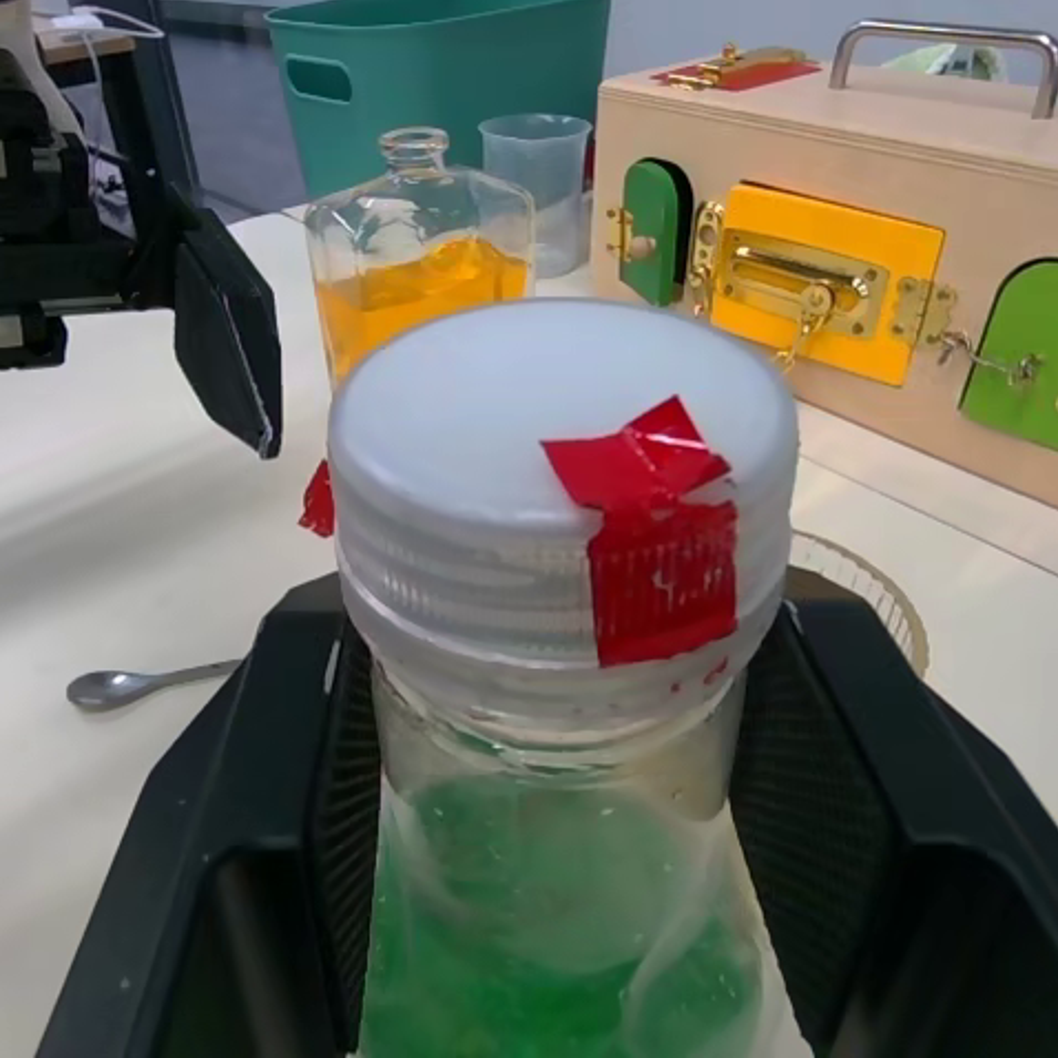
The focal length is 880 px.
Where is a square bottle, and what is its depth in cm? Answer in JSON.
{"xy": [410, 273], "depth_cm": 36.1}
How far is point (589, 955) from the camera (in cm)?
8.5
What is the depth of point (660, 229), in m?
0.46
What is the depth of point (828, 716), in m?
0.06
